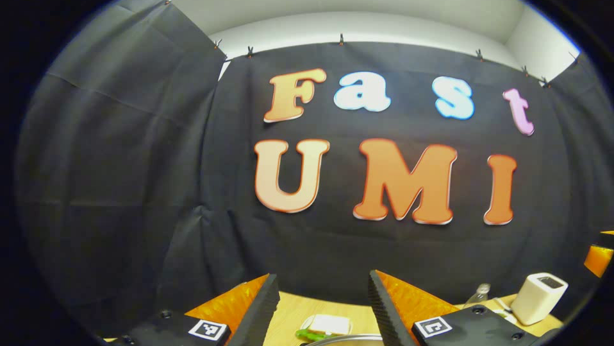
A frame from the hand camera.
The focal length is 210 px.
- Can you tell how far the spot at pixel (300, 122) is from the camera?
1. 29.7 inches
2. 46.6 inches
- 1
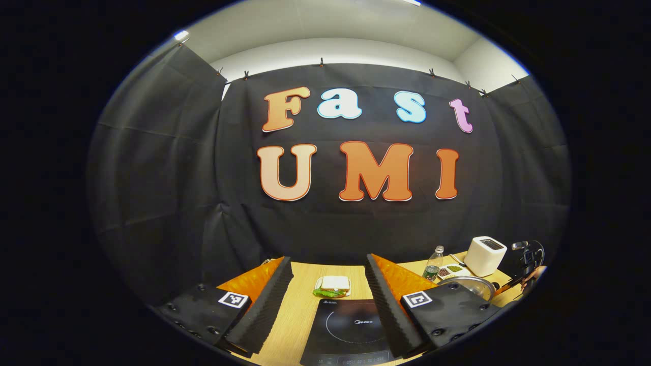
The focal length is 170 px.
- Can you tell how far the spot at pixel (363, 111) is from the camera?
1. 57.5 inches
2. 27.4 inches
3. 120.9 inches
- 2
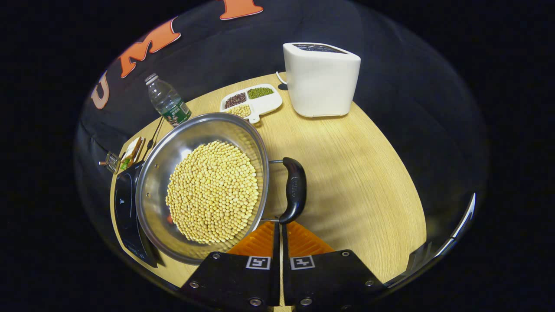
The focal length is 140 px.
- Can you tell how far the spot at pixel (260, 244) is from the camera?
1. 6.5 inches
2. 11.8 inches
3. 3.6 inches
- 3
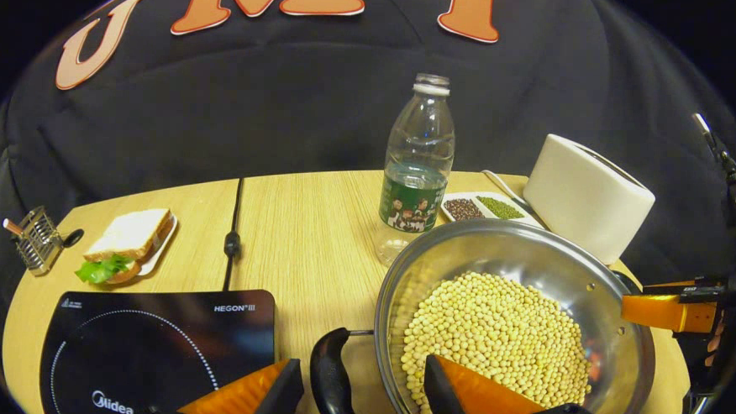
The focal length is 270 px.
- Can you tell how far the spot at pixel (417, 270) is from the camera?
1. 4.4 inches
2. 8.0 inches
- 2
